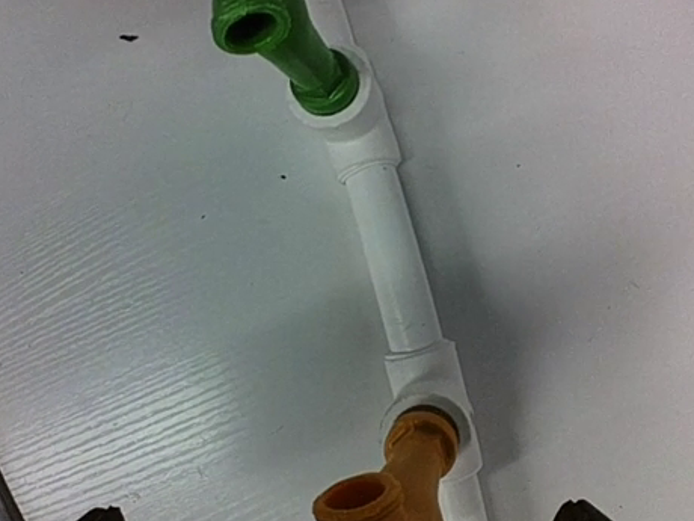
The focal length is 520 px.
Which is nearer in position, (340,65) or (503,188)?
(340,65)

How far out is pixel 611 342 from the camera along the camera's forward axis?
271 millimetres

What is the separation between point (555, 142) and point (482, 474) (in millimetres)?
191

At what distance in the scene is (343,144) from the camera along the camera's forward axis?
235 millimetres

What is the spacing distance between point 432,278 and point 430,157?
2.53 inches

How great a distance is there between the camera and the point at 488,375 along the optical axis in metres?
0.260

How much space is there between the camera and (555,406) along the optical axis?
26.2cm

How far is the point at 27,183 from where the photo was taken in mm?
243

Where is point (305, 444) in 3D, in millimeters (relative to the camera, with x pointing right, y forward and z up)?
(-20, 244, -90)

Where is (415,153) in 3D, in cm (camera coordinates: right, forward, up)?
(3.6, 27.0, 5.7)

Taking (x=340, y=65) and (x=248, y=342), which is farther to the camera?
(x=248, y=342)

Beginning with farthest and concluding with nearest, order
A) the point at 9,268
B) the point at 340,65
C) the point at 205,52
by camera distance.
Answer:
1. the point at 205,52
2. the point at 9,268
3. the point at 340,65

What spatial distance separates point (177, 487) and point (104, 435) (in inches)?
1.77

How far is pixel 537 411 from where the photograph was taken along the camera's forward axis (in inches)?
10.26

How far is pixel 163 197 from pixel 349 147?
9.7 centimetres

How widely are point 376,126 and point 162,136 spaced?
112 millimetres

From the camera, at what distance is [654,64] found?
0.989 ft

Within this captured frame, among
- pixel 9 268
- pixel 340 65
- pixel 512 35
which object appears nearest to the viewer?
pixel 340 65

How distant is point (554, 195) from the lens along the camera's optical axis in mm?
277

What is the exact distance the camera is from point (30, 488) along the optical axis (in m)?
0.223

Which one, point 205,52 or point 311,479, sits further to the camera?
point 205,52

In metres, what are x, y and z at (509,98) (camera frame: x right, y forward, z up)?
(0.094, 0.282, 0.094)

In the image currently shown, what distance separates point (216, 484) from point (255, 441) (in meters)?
0.030
